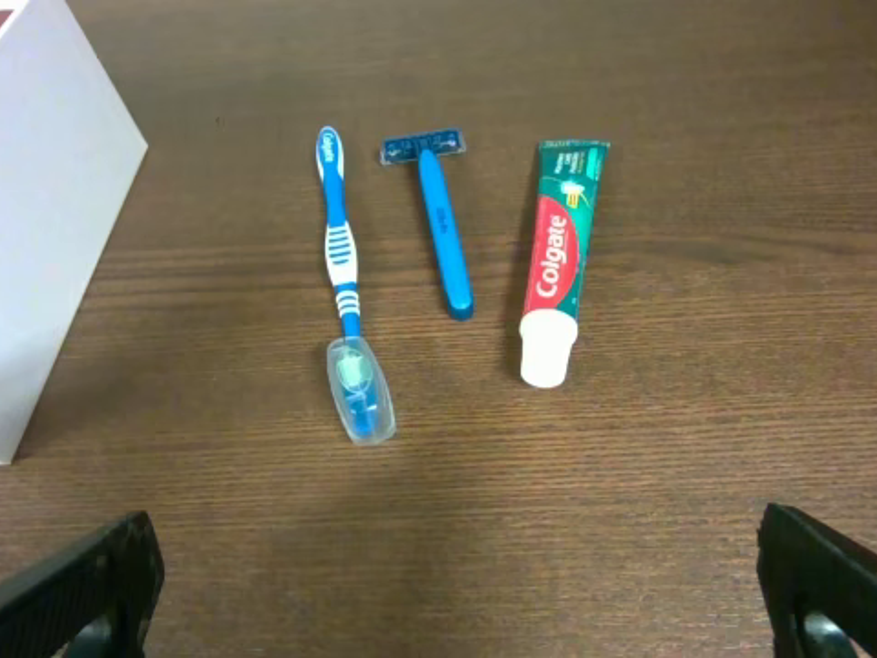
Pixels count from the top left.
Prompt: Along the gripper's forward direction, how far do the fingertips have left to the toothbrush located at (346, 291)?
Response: roughly 16.1 cm

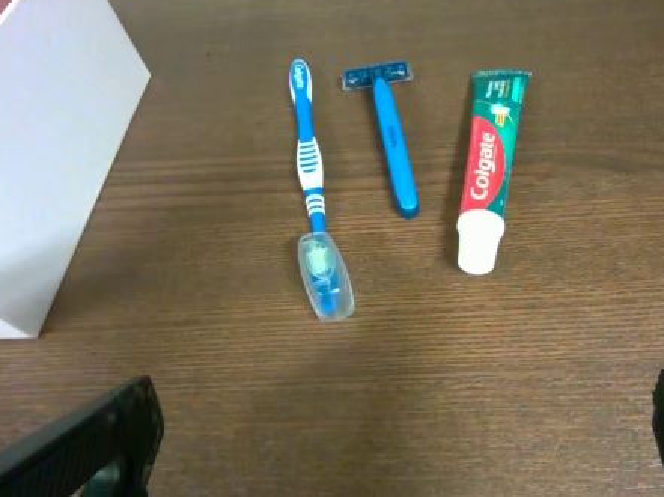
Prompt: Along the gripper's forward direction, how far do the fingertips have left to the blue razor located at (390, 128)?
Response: roughly 19.2 cm

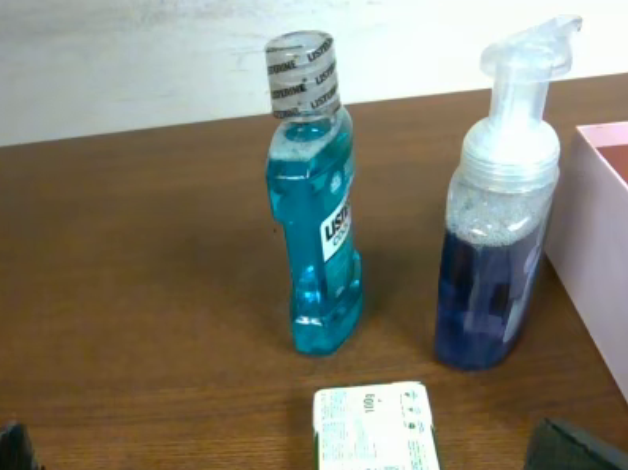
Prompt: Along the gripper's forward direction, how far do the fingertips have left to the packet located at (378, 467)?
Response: roughly 9.9 cm

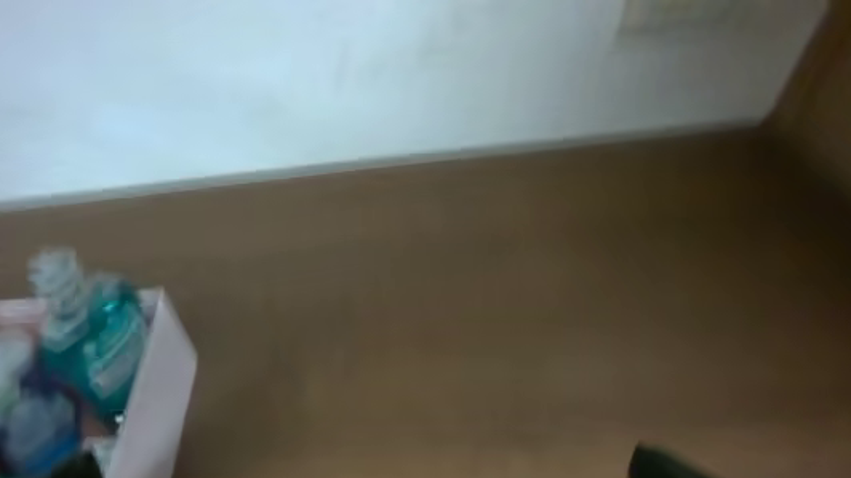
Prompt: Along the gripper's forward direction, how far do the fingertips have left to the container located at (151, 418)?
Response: roughly 23.4 cm

